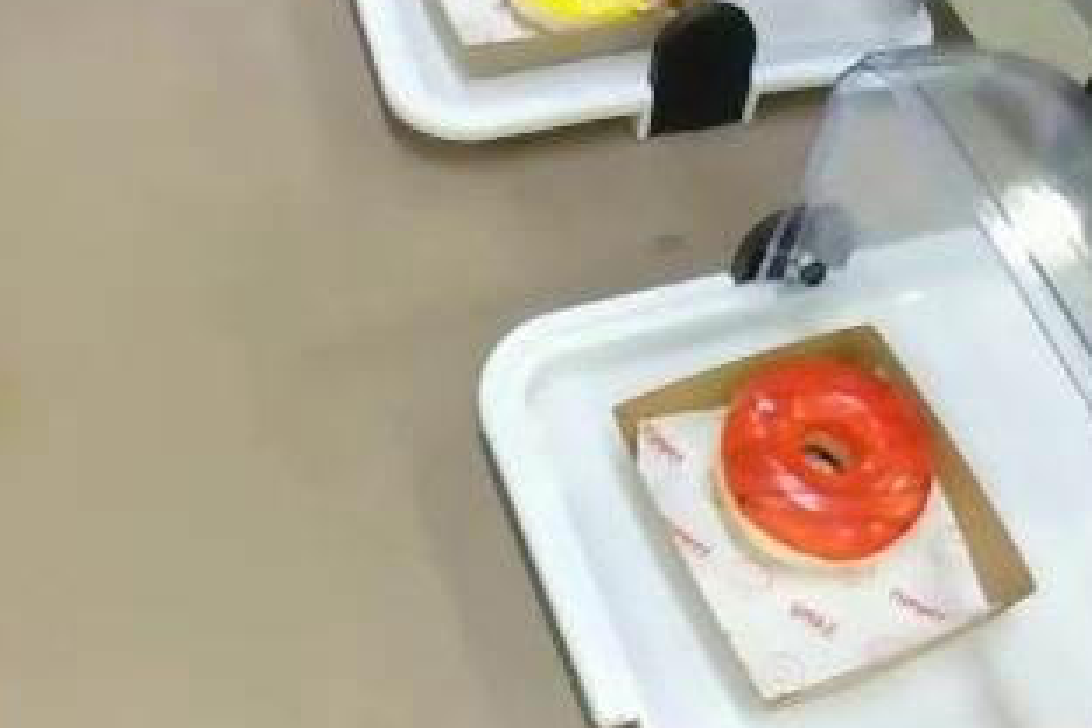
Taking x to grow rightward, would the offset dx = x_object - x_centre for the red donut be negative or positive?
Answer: positive
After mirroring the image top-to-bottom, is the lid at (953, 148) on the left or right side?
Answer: right
